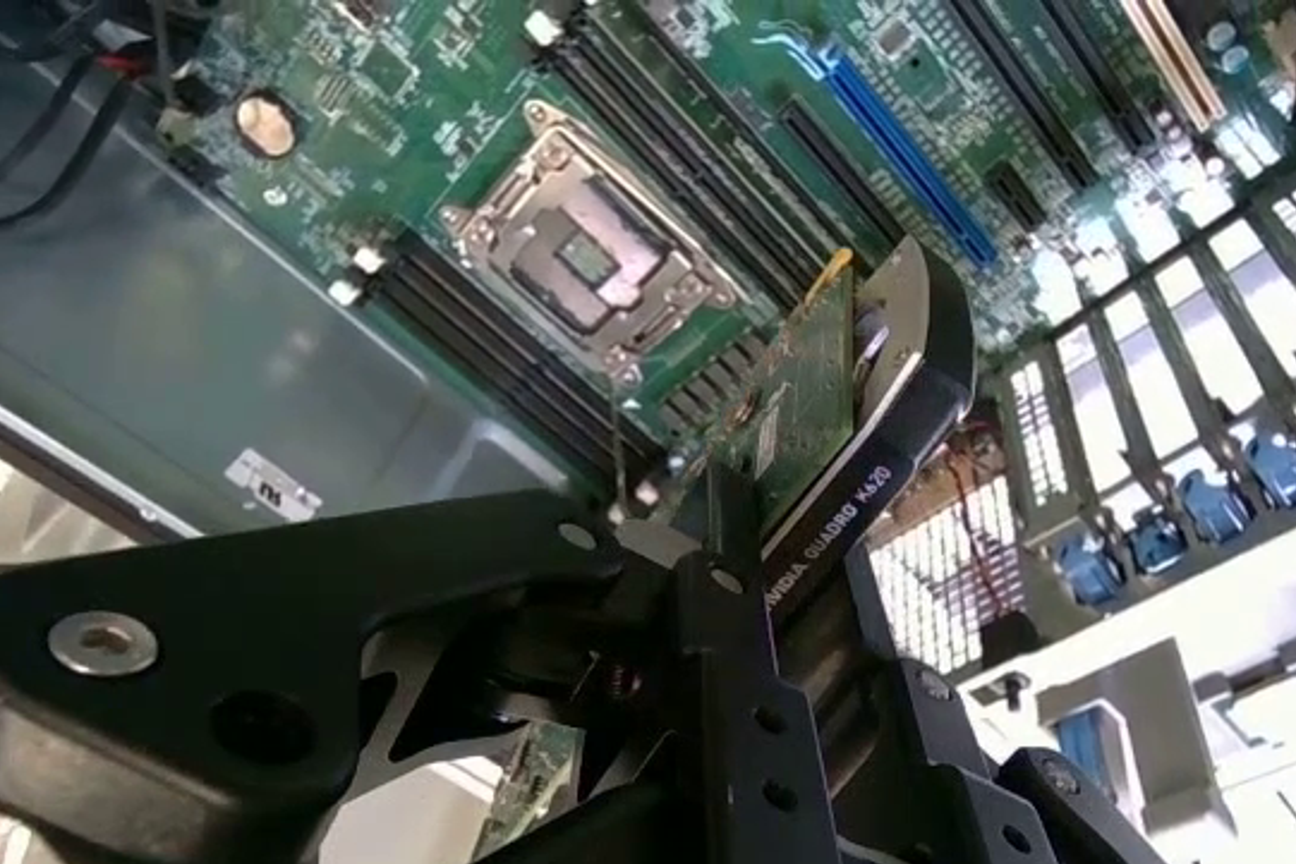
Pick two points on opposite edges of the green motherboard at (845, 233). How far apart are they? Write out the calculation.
Actual span ≈ 35.1 cm
Opposite edges: (264, 233), (1182, 233)
Span in pixels = 1182 − 264 = 918 px
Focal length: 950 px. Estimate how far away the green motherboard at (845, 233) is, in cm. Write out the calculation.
Distance = focal length × actual span / span in pixels = 950 × 35.1 / 918 = 36.3 cm
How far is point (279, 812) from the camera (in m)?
0.065
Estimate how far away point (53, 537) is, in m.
0.437
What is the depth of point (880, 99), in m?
0.318
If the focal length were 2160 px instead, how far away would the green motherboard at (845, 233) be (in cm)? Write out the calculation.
Distance = focal length × actual span / span in pixels = 2160 × 35.1 / 918 = 82.6 cm
